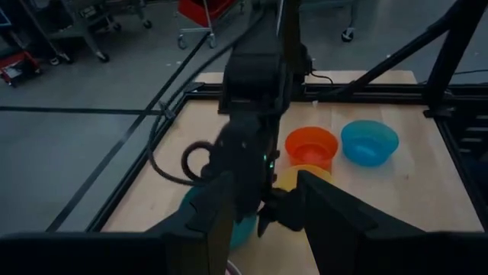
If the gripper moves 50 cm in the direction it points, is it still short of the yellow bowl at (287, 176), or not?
No

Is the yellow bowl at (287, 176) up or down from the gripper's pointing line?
Down

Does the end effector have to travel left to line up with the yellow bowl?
No

